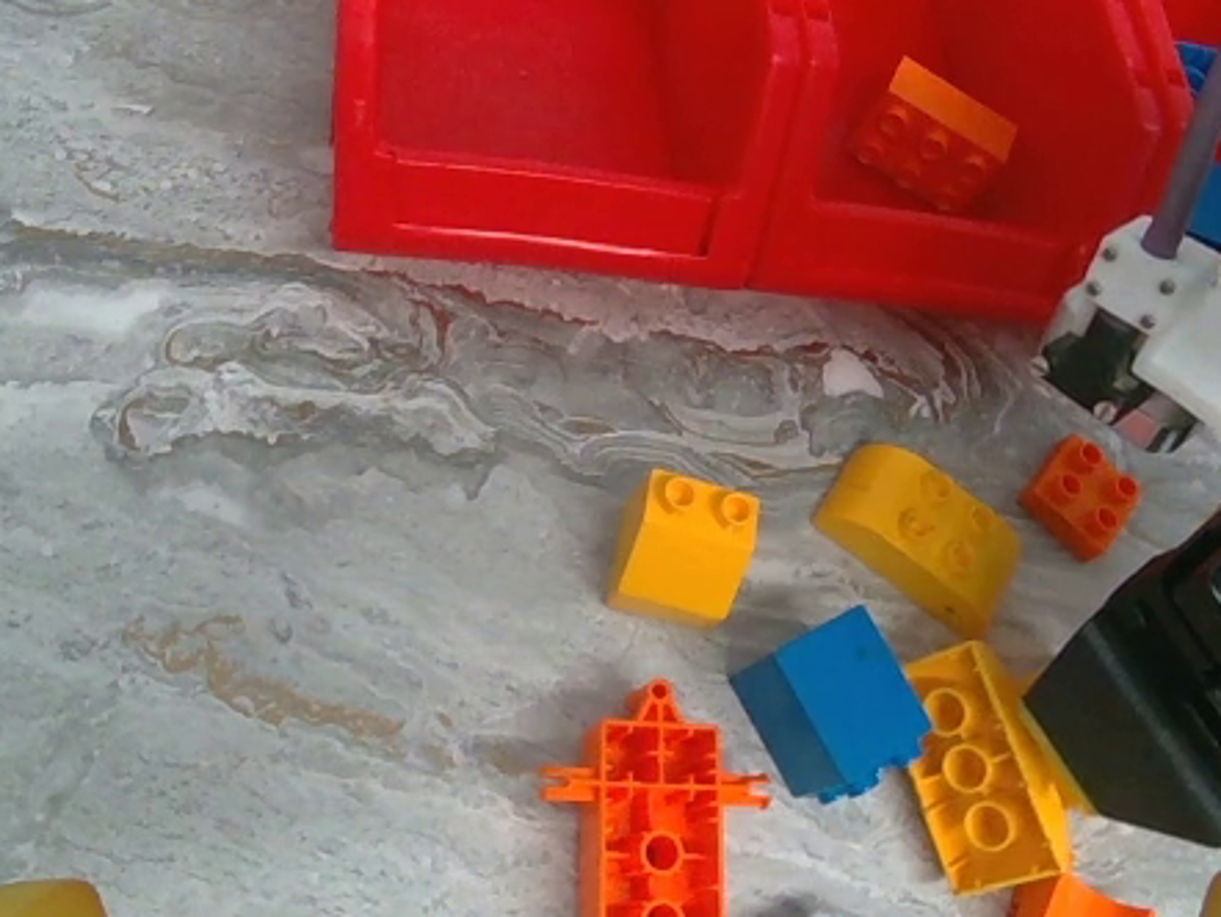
Which way would you flick the small blue brick at (830, 702), left or right from the camera's view, to shrink its gap to the small orange brick at (1081, 501)?
Answer: right
If you ran np.flipud on the photo, which side would the small orange brick at (1081, 501) appear on, right or left?
Answer: right
If the gripper ignored the item closer to the image's bottom edge, which of the small blue brick at (830, 702) or the small orange brick at (1081, 501) would it pick?
Answer: the small orange brick
Trimming the image from the top edge downward, which of the small blue brick at (830, 702) or the small orange brick at (1081, 501) stays visible longer?
Answer: the small blue brick
